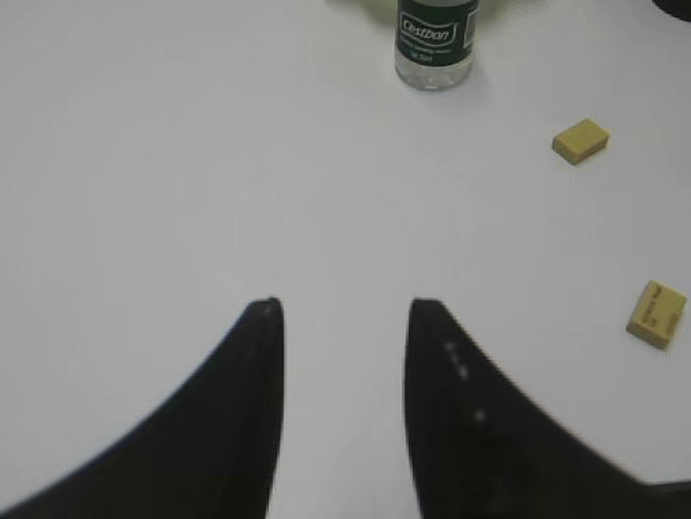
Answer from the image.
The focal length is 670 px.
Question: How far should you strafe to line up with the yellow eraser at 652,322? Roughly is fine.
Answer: Right by 17 cm.

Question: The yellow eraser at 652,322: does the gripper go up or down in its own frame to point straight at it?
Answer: Down.

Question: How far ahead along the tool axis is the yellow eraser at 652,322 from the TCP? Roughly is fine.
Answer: About 21 cm.

